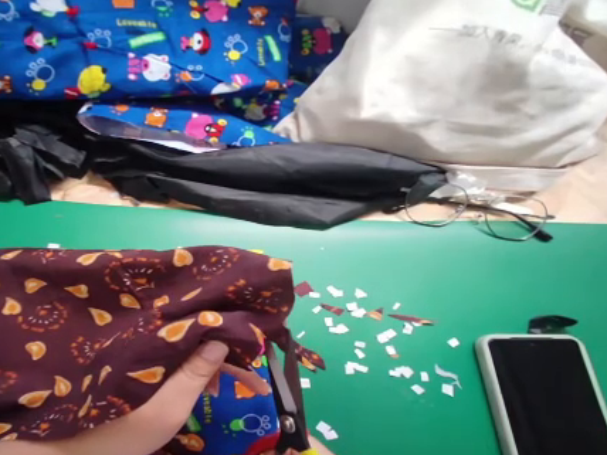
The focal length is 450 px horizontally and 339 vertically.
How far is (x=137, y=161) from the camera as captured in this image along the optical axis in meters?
0.354

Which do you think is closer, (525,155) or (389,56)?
(389,56)

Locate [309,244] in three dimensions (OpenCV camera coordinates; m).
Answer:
(0.004, 0.019, 0.374)

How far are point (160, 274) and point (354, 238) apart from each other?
7.35 inches

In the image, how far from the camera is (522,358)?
1.181 ft

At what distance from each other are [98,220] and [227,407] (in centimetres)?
20.9

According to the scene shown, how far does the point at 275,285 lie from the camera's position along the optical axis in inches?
8.54

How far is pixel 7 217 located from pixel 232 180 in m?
0.180

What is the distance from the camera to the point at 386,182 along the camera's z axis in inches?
15.36

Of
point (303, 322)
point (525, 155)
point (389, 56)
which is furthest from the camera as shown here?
point (525, 155)

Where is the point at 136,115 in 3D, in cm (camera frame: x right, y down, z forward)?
(-12.5, -11.2, 33.5)

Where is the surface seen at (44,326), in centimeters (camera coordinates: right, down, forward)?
(-16.4, 8.3, 25.6)

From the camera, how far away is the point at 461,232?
42.3 cm

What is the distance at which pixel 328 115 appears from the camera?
382mm

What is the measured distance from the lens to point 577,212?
47.7 cm

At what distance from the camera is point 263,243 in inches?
14.41

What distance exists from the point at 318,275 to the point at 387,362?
0.320 ft

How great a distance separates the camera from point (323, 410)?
0.304 m

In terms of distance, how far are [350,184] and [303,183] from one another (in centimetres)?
3.8

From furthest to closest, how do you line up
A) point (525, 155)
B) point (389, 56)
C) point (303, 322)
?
point (525, 155) > point (389, 56) > point (303, 322)

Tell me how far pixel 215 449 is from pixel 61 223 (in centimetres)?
24.3

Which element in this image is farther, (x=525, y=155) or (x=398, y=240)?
(x=525, y=155)
